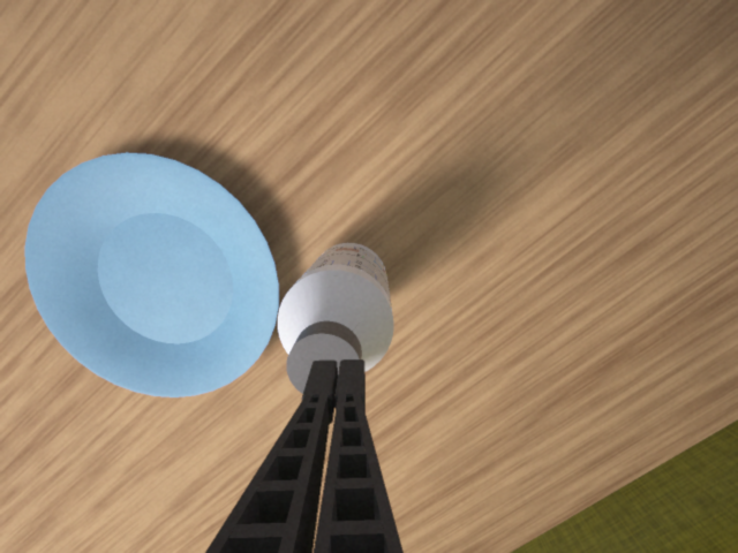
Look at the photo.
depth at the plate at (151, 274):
0.259 m
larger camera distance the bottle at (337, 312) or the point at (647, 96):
the point at (647, 96)
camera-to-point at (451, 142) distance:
0.234 m
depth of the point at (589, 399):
0.285 m
